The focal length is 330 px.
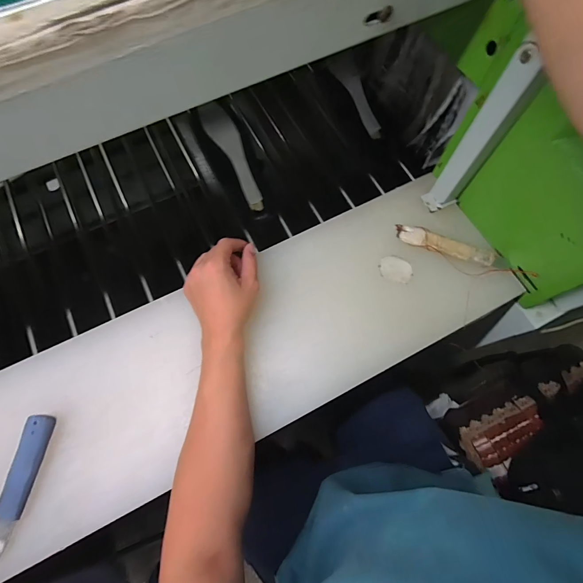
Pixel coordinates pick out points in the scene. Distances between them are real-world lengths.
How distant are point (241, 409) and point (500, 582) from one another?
11.07 inches

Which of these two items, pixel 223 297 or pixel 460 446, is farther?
pixel 460 446

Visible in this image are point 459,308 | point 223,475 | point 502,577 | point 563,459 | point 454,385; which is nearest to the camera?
point 502,577

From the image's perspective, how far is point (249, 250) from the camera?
1.544 feet

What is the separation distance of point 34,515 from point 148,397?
0.184 metres

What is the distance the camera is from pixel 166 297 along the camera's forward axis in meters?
0.494

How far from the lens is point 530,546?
0.631 feet

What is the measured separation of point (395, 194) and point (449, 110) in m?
0.142

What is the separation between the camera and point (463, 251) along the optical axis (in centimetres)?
49.1

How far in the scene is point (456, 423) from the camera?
0.660 metres

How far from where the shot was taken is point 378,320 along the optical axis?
0.473 m

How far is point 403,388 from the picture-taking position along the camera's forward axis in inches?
24.09

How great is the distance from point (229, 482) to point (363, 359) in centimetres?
22.6

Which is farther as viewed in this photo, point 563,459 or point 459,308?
point 563,459

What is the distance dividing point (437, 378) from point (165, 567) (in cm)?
76.5

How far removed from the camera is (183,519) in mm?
339

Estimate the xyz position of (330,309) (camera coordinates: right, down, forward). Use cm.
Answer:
(5.5, 2.6, 47.3)

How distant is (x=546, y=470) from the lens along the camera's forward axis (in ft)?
1.864

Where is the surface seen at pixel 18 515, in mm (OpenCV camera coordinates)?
(-324, 266, 393)

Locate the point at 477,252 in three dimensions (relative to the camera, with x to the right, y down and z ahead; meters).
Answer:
(0.274, -0.058, 0.488)

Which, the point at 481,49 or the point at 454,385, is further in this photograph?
the point at 454,385

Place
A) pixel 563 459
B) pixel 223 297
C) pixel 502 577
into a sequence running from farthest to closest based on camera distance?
pixel 563 459
pixel 223 297
pixel 502 577

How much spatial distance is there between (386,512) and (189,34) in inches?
17.05
